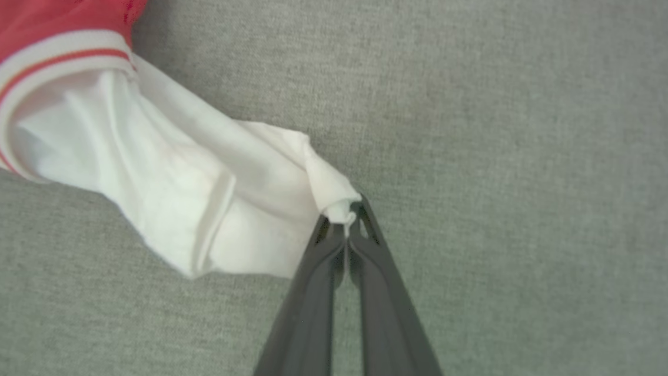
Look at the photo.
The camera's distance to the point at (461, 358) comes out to 12 cm.
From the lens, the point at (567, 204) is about 13 cm away.
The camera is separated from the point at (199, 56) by 12 cm.
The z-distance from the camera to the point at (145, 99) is 10 cm.
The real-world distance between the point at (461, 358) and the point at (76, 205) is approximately 17 cm.
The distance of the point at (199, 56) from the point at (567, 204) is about 18 cm.
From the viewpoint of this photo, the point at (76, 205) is 12 cm away.
